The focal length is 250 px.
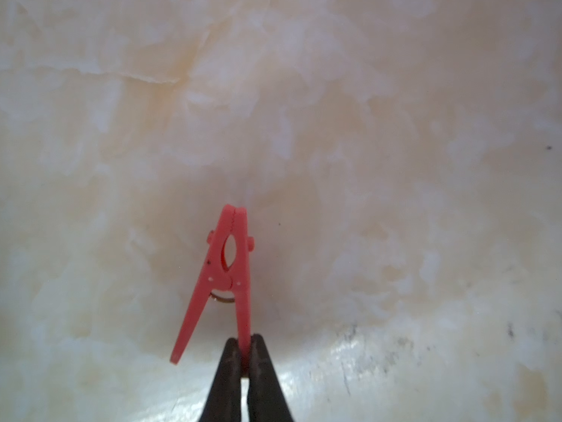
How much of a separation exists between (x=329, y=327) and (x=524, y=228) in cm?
9.6

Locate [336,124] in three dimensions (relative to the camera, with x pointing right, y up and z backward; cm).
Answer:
(2.5, 3.8, -12.2)

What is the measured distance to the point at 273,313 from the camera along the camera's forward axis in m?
0.12

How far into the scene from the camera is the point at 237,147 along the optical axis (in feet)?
0.38

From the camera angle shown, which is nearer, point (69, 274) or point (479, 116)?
point (69, 274)

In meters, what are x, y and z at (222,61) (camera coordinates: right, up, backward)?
(-0.028, 0.066, -0.117)

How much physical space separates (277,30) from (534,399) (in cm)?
19.3

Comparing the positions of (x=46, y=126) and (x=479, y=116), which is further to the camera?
(x=479, y=116)

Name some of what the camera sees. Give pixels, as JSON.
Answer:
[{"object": "red peg", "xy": [225, 263]}]

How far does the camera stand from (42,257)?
10.6 cm

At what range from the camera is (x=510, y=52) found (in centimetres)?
13.1

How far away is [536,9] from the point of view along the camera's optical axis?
132 mm

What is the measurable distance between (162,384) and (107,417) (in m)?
0.03

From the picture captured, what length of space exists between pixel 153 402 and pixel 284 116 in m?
0.14

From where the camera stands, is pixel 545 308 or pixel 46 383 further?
pixel 545 308

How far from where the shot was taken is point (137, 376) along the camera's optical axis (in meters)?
0.11

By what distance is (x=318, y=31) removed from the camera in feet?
0.40

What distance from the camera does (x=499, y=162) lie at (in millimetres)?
129
